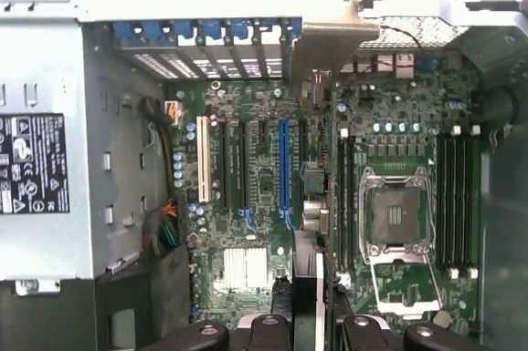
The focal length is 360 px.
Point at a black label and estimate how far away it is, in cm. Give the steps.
Pixel: (34, 162)
Edge pixels: (32, 113), (35, 213)
Apparent size = √((35 − 32)² + (213 − 113)²) = 100 px
Physical size ≈ 6.4 cm
Depth = focal length × physical size ÷ apparent size = 360 × 6.4 ÷ 100 = 23.0 cm
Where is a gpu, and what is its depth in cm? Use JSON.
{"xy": [309, 317], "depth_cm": 12.7}
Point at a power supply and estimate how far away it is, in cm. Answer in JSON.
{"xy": [51, 244], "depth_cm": 23.0}
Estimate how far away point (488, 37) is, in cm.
27.6
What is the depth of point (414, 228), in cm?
37.7
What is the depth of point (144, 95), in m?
0.321
